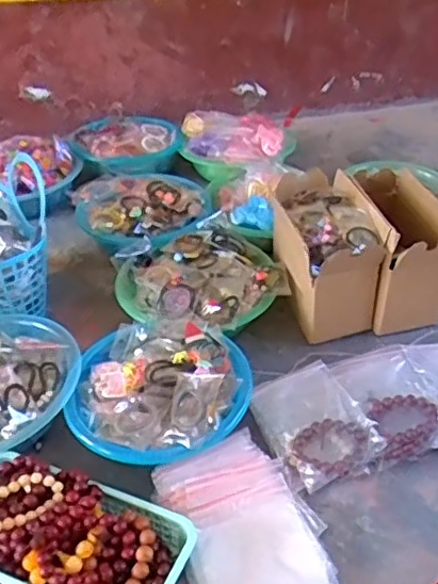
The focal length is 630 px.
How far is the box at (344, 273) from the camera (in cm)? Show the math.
Endpoints: (320, 169), (320, 344)
True size ~ 27.3 cm
Apparent size = 344 - 169 = 175 px
Depth = focal length * true size / apparent size = 630 * 27.3 / 175 = 98.3 cm
